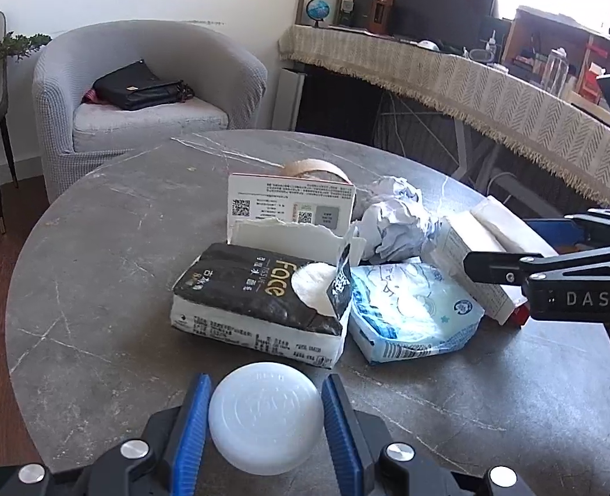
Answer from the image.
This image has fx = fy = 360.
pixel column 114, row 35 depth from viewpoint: 1074 millimeters
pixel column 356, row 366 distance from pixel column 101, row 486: 128 millimeters
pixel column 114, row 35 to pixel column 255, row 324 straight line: 1466 millimeters
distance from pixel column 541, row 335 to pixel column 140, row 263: 272 millimeters
